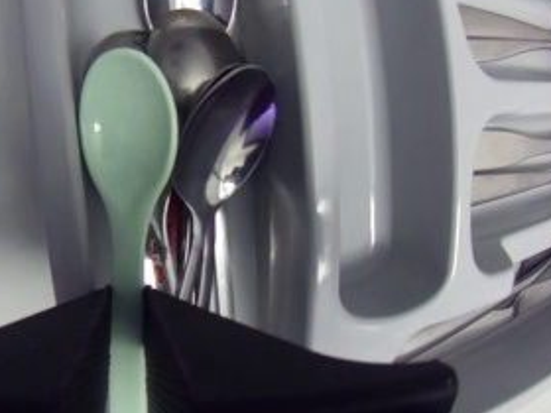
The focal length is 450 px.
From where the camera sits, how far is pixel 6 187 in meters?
0.120

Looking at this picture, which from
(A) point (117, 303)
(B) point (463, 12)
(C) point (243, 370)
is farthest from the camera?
(B) point (463, 12)

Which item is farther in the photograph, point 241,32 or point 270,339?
point 241,32

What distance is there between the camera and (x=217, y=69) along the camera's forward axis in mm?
126

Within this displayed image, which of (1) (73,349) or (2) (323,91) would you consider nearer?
(1) (73,349)

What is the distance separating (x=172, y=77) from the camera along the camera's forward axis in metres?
0.121

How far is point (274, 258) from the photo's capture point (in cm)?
13.9

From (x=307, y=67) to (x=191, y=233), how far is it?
0.191ft

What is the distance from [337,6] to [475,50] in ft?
0.272

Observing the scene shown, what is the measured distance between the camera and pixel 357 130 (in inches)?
6.04

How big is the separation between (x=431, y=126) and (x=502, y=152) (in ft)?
0.293

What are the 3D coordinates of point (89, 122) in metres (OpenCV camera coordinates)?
(-0.045, -0.021, 0.101)

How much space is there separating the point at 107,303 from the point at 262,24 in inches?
3.38

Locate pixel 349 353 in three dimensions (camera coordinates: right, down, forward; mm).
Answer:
(24, 44, 131)

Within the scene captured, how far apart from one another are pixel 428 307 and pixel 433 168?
44 mm

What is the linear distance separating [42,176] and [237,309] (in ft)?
0.270

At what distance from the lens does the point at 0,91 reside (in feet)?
0.375

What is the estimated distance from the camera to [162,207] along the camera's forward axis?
0.125 m

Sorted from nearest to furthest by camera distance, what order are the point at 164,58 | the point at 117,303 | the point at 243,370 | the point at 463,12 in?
the point at 243,370, the point at 117,303, the point at 164,58, the point at 463,12

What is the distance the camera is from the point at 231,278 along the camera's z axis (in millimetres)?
149

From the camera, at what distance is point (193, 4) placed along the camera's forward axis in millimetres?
122

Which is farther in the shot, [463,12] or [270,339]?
[463,12]

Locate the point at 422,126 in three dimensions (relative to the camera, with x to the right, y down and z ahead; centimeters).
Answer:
(4.9, -2.5, 14.1)
